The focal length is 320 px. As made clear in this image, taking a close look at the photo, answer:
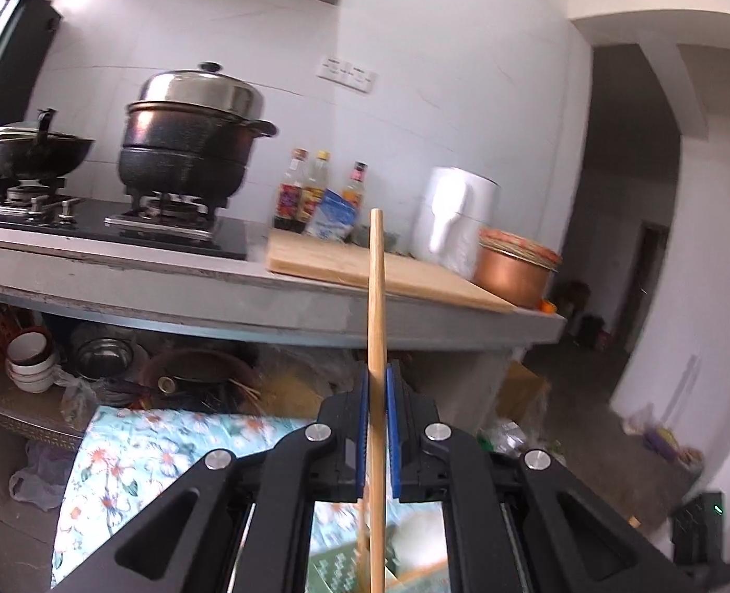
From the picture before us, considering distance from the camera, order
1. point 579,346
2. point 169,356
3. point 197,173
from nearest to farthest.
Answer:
point 197,173, point 169,356, point 579,346

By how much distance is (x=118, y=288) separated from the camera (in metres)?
0.327

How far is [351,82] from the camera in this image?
865 millimetres

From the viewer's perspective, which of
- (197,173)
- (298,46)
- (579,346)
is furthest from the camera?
(579,346)

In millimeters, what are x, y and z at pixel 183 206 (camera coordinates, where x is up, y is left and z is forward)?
(182, 372, 563)

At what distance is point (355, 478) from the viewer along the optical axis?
0.237 ft

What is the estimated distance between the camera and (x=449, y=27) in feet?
2.931

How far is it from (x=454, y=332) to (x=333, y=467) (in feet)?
1.739

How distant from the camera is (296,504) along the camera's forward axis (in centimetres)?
5.9

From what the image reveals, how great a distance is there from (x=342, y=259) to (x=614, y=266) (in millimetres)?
4905

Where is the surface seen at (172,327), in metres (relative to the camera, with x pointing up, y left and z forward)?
(-0.045, 0.273, 0.394)

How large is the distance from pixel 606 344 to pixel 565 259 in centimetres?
155.7

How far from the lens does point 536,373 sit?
99.03 inches

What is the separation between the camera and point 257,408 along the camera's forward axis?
0.619 metres

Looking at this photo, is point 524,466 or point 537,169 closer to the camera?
point 524,466

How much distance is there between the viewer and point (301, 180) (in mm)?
879

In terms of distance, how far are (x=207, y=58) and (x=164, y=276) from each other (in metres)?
0.788

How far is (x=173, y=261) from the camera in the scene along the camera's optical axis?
363mm

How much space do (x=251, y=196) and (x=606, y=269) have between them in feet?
16.273

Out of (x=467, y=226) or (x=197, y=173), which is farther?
(x=467, y=226)

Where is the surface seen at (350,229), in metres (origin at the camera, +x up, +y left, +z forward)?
(0.190, 0.042, 0.902)

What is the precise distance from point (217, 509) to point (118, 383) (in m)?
0.636

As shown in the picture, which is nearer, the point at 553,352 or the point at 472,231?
the point at 472,231
